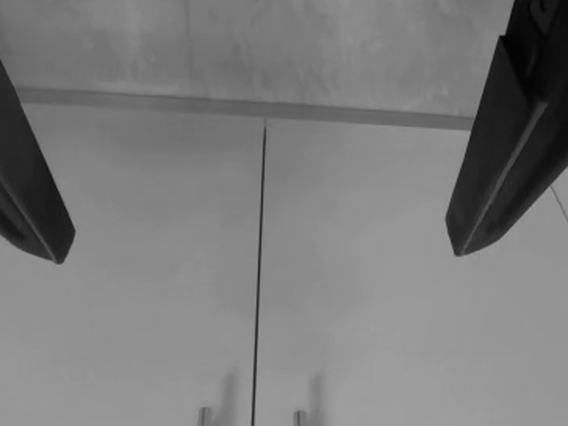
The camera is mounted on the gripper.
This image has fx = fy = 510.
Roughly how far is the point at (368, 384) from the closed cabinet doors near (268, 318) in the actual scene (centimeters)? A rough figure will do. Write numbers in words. eleven centimetres
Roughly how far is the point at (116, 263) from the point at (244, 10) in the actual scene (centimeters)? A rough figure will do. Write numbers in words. forty centimetres
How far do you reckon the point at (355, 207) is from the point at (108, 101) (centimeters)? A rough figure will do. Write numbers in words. forty-three centimetres
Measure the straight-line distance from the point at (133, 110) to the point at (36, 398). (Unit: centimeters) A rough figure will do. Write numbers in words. forty centimetres
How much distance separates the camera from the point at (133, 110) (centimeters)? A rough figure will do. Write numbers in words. sixty-nine centimetres
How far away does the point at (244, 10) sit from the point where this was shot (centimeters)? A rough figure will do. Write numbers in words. seventy centimetres
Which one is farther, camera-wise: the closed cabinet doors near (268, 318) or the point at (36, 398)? the closed cabinet doors near (268, 318)
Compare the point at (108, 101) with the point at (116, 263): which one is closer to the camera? the point at (116, 263)
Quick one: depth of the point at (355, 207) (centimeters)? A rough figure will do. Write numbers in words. fifty-nine centimetres
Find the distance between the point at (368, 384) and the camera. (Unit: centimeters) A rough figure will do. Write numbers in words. forty-four centimetres
